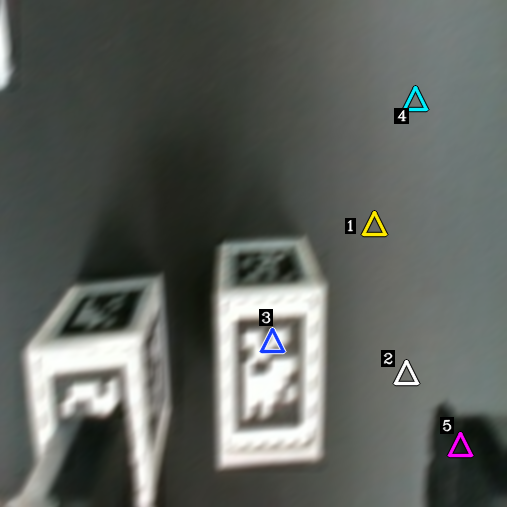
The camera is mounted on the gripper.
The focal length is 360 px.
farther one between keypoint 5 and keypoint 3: Keypoint 3.
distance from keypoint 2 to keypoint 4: 5.8 centimetres.
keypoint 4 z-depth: 12.4 centimetres.
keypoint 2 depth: 13.9 centimetres.
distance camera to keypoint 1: 12.9 centimetres.
